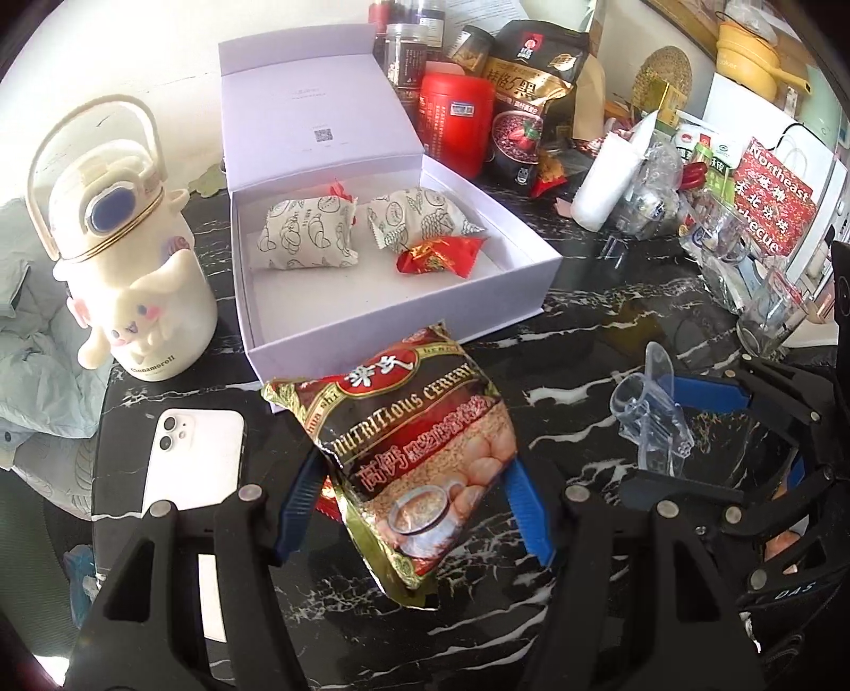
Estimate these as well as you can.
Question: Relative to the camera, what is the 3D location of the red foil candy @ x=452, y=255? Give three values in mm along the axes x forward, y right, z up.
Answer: [253, 30, 68]

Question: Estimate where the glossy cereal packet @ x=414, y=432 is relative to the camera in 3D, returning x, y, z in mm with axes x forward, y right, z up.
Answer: [90, 0, -26]

